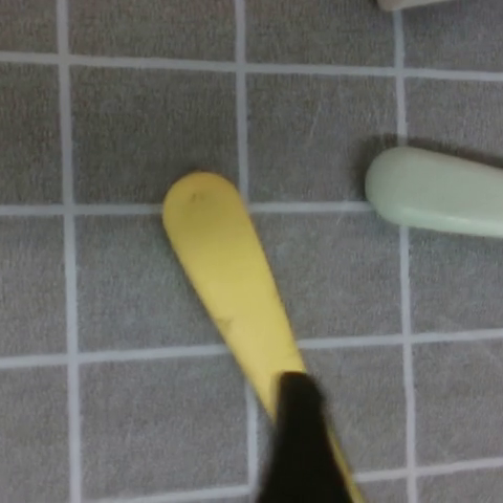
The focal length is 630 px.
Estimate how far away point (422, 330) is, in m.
0.20
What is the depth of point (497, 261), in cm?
20.9
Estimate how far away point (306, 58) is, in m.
0.20
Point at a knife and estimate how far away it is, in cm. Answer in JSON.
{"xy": [217, 252], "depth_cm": 17.6}
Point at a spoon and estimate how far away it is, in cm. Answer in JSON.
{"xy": [446, 194], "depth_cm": 19.8}
